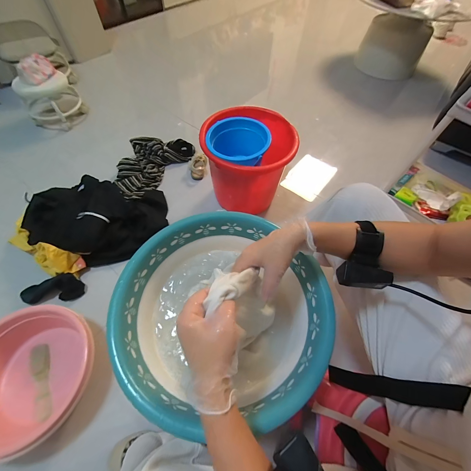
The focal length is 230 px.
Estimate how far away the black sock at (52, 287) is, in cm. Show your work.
Edges: (20, 293), (85, 286)
Real size ≈ 21.9 cm
Apparent size = √((85 − 20)² + (293 − 286)²) = 65 px
Distance from the camera = focal length × real size ÷ apparent size = 230 × 21.9 ÷ 65 = 77.5 cm
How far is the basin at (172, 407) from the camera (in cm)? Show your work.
Edges: (202, 213), (202, 441)
Real size ≈ 44.8 cm
Apparent size = 441 − 213 = 228 px
Distance from the camera = focal length × real size ÷ apparent size = 230 × 44.8 ÷ 228 = 45.2 cm
